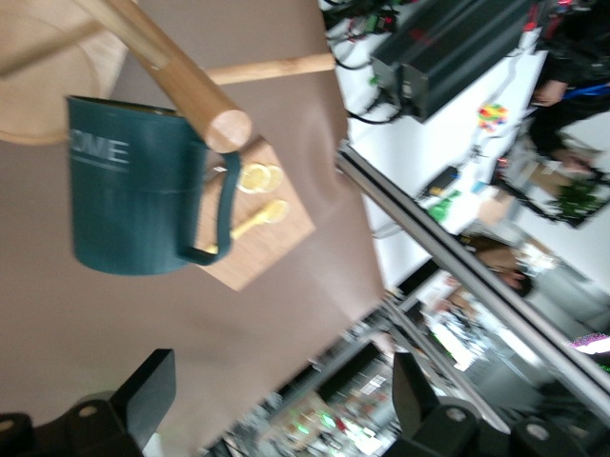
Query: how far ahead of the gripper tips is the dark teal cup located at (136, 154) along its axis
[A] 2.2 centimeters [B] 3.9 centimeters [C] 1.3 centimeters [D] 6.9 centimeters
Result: B
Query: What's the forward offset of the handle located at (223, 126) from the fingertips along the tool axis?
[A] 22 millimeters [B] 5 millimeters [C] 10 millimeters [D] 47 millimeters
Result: A
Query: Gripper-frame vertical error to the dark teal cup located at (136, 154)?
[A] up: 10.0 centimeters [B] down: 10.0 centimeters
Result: A
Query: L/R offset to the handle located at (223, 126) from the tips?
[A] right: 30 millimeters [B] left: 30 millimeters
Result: B
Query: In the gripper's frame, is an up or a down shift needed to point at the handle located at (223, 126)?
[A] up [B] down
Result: A
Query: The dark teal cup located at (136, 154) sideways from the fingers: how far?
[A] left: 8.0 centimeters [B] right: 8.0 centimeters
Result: A
